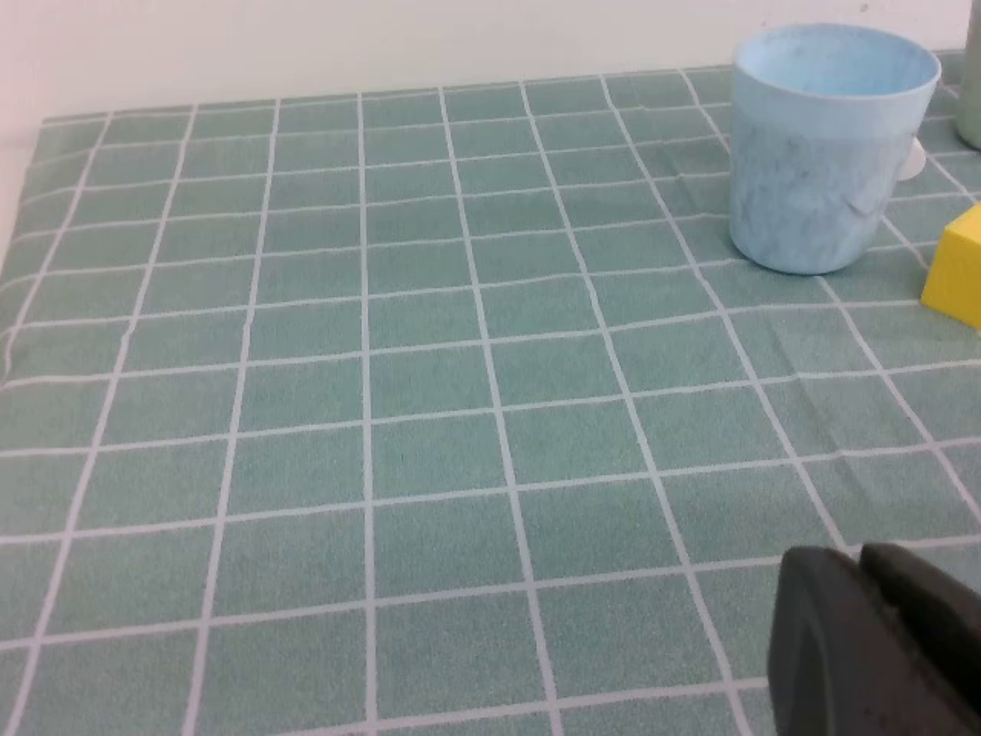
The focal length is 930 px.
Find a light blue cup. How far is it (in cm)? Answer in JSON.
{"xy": [828, 146], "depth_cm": 35.5}
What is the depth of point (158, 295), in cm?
41.0
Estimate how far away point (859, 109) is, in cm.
34.3
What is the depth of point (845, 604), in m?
0.096
